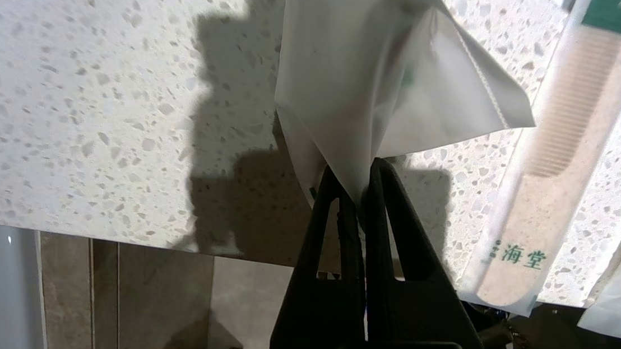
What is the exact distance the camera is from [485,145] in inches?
6.07

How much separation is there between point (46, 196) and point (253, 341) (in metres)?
1.260

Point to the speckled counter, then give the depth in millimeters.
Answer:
(80,103), 158 millimeters

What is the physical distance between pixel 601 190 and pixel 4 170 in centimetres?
26.6

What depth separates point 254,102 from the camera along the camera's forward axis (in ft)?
0.506

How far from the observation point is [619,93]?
14.3 cm

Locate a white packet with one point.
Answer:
(394, 74)

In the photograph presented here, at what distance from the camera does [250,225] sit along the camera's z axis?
169 millimetres

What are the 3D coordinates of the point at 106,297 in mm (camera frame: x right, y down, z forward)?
(-294, 177, 533)

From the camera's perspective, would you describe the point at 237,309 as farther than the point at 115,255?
Yes

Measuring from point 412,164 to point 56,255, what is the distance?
497 mm

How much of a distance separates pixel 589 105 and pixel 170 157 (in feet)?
0.582

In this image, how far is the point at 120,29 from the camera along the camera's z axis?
5.88 inches

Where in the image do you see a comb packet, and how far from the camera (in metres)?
[552,163], 0.152 metres

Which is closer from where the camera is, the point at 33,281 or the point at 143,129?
the point at 143,129

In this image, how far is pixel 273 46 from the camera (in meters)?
0.148

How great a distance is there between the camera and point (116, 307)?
0.569 metres

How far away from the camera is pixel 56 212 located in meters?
0.171

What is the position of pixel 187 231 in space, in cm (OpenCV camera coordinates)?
(-5.7, 2.6, 17.1)

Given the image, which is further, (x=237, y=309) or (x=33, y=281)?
(x=237, y=309)
